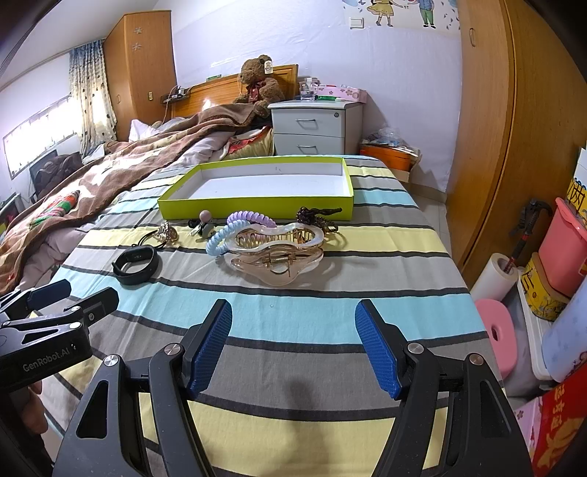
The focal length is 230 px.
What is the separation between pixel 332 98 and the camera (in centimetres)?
105.6

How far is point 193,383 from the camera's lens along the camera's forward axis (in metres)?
0.062

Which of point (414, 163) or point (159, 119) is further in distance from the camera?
point (159, 119)

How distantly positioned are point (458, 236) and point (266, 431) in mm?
993

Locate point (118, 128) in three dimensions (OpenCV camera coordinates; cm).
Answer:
(-200.9, -137.4, 176.5)

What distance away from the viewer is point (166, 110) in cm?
173.0

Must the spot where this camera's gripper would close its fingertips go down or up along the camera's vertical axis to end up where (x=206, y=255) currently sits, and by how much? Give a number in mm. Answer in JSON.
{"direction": "up", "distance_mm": 27}

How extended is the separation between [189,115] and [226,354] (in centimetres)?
229.6

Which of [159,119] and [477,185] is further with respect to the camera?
[159,119]

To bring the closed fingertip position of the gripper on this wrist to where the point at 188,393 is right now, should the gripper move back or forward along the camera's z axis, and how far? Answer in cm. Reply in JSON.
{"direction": "back", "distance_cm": 7.1}

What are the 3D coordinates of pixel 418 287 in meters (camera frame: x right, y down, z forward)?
(0.118, 0.038, 0.185)

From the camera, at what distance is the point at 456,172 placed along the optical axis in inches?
37.03

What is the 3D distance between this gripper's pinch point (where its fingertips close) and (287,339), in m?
0.046

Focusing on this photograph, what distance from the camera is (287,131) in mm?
1050

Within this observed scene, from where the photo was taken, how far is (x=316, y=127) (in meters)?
0.975

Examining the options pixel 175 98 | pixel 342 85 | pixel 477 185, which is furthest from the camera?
pixel 175 98

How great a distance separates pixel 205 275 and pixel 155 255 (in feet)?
0.244

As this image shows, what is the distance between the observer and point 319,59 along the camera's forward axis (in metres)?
1.098

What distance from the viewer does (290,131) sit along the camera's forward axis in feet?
3.421

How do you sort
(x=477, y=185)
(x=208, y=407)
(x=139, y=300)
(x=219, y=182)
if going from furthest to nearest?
(x=477, y=185) > (x=219, y=182) > (x=139, y=300) > (x=208, y=407)

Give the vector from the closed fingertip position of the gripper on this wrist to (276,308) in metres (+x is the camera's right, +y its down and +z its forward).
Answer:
(-0.014, 0.015, 0.053)

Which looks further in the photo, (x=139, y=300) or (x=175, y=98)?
(x=175, y=98)

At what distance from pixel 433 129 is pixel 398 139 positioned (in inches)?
9.94

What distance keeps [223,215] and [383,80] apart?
4.496 ft

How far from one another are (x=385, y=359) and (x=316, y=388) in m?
0.078

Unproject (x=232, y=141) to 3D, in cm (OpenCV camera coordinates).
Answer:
(-29.5, -52.0, 100.8)

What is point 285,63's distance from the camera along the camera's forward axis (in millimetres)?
1201
